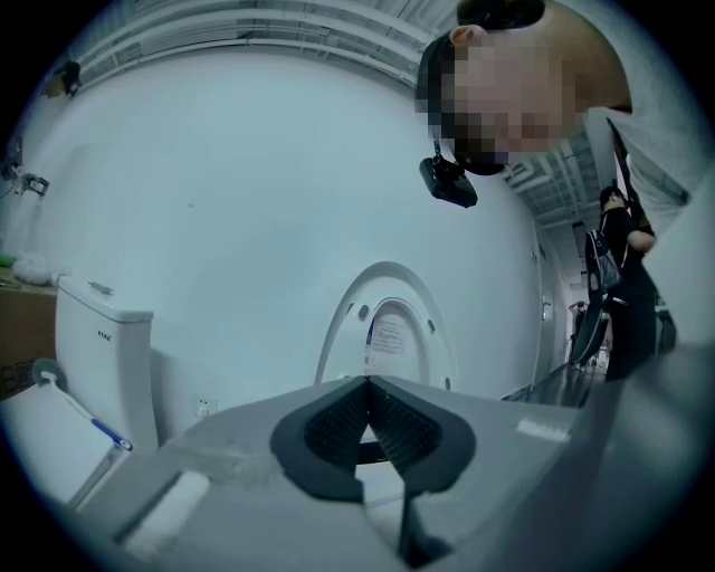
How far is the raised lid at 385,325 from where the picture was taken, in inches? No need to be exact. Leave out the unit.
19
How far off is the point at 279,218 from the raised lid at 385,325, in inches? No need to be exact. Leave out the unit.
18
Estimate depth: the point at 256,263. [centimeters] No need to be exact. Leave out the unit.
43
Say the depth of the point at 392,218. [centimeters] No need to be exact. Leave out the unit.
61
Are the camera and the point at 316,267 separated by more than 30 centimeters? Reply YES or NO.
YES.
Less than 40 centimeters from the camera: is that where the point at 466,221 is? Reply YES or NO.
NO.
